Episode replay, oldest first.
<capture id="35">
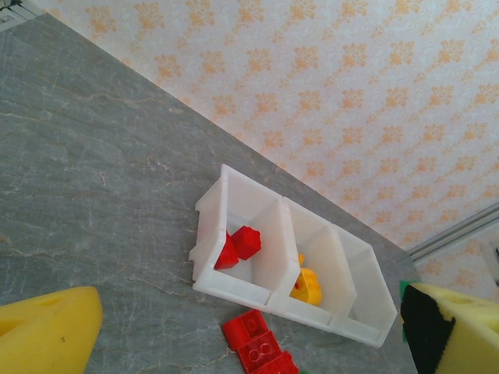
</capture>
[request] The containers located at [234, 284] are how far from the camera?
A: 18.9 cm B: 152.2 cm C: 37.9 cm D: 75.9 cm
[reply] C
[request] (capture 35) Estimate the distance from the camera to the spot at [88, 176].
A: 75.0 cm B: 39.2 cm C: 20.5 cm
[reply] B
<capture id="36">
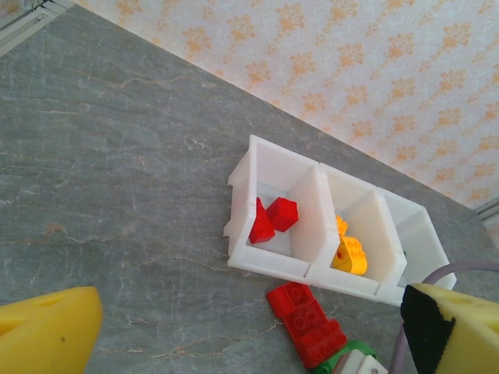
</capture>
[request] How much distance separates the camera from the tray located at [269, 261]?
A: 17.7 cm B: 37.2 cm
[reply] B
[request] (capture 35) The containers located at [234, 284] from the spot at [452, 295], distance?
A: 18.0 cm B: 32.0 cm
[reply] B
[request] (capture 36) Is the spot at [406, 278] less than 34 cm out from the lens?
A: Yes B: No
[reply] B
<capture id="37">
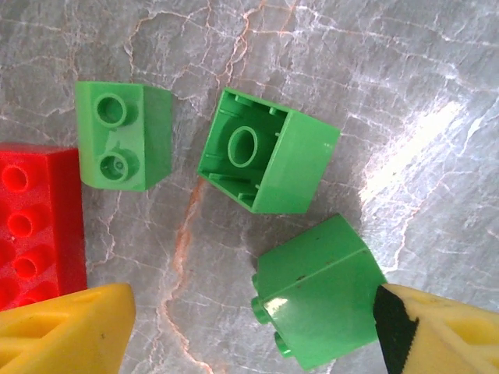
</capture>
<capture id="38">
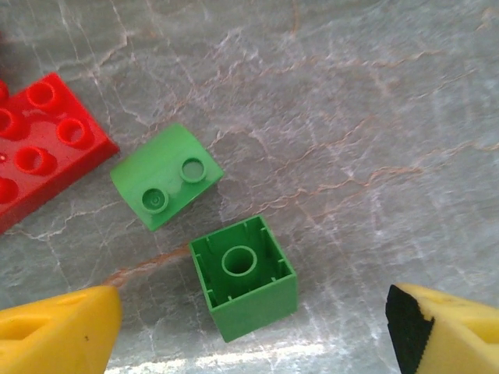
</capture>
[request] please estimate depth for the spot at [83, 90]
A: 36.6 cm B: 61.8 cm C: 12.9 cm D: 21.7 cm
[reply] C
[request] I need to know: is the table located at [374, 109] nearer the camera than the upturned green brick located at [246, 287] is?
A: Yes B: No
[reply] B
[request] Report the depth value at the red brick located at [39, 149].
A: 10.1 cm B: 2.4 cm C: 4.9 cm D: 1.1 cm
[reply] A
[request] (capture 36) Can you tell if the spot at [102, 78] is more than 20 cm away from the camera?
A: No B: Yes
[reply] B
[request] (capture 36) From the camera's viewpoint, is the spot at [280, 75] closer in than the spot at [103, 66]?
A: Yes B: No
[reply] B
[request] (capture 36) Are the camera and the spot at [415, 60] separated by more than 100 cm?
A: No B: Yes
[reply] A
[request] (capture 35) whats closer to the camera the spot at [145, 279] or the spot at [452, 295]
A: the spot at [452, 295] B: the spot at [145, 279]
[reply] A
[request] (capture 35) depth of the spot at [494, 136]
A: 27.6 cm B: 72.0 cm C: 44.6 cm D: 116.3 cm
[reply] B
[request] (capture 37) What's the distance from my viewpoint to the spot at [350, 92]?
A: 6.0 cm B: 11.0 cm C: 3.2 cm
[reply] B
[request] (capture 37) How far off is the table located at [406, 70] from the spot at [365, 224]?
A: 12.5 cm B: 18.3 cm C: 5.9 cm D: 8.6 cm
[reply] C
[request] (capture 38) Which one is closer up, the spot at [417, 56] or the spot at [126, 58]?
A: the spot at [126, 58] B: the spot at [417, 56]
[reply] A
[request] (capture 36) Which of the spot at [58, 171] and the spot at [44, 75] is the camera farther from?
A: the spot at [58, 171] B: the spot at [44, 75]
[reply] B
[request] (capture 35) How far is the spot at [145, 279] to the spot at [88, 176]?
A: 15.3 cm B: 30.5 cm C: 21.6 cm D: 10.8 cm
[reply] A
